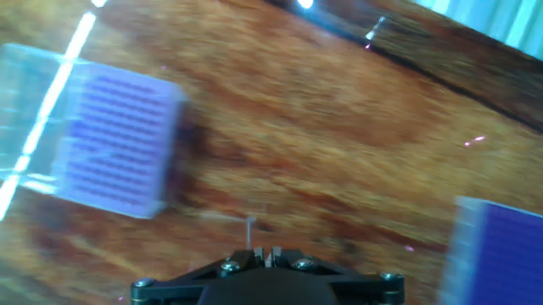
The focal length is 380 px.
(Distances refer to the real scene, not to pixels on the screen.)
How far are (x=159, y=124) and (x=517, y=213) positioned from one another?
1.134ft

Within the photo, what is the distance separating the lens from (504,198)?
14.91 inches

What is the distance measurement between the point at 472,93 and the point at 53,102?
414mm

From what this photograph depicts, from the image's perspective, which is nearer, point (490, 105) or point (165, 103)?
point (165, 103)

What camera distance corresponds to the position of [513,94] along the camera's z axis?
1.250 feet

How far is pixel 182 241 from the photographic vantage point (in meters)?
0.380

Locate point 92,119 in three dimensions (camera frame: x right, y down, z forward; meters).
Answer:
(-0.179, -0.029, 0.379)

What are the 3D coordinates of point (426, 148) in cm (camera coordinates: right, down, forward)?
(15.1, 0.0, 38.0)

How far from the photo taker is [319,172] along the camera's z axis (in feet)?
1.248

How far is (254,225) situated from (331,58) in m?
0.183

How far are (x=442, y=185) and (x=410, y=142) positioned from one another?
5.3 centimetres

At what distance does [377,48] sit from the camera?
382 millimetres

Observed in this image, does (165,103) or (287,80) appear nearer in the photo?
(165,103)

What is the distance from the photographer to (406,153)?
14.97 inches

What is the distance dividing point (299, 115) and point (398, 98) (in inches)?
3.90

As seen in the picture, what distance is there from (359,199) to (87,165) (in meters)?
0.269

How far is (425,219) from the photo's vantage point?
0.379 meters

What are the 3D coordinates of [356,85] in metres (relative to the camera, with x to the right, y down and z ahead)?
(0.082, -0.064, 0.382)

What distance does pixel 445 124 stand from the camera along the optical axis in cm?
38.1

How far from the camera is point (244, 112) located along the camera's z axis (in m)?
0.382
